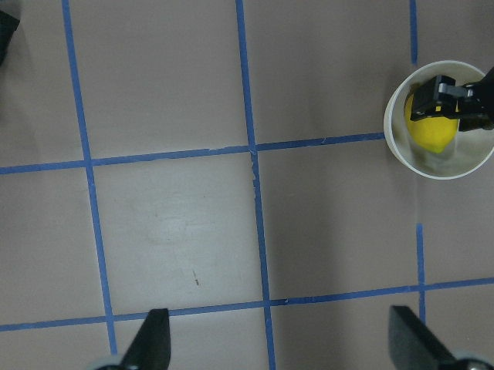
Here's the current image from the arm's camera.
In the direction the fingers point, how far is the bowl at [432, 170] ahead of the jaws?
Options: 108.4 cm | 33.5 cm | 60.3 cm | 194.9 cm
33.5 cm
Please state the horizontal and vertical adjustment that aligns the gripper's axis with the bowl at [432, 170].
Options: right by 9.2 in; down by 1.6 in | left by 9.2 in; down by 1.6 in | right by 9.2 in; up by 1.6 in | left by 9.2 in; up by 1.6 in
right by 9.2 in; up by 1.6 in
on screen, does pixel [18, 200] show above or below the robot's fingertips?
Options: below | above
above
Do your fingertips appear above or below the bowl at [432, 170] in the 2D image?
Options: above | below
below
